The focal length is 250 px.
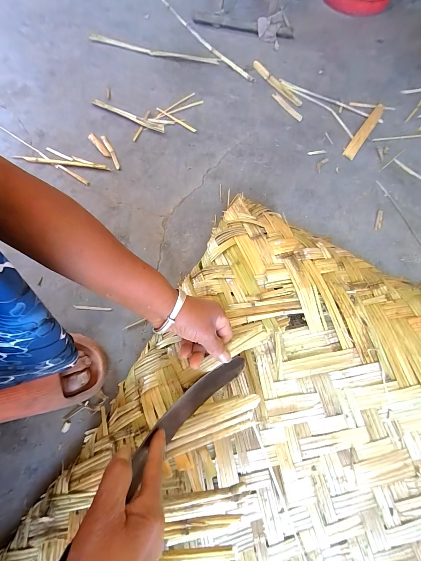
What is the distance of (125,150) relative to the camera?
583mm

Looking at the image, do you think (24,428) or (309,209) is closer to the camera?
(24,428)

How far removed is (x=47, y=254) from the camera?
26.0cm

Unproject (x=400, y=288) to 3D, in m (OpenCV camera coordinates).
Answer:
(0.334, 0.014, 0.441)

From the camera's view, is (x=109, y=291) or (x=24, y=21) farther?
(x=24, y=21)

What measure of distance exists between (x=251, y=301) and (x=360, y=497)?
0.966 feet

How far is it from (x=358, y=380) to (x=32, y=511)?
1.546 feet

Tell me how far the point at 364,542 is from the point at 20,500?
0.443m

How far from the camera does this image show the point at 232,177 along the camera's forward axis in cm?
55.3

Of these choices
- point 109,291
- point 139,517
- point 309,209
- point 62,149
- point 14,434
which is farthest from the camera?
point 62,149

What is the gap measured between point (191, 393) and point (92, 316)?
0.219 meters

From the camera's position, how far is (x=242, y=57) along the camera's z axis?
0.861 meters

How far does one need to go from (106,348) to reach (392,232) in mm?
583

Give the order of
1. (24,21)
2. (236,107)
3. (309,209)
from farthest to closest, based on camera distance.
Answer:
(24,21)
(236,107)
(309,209)

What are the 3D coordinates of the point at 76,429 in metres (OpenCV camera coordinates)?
(-0.192, 0.215, 0.361)

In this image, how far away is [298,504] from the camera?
0.329 m

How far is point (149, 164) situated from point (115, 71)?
393 mm

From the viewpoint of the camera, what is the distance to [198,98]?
0.671 m

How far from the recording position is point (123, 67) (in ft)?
2.432

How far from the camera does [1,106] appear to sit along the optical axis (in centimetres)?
64.7

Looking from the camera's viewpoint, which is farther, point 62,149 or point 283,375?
point 62,149

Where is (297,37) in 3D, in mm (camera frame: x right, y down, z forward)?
(282, -791, 816)

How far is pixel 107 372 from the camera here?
1.277ft
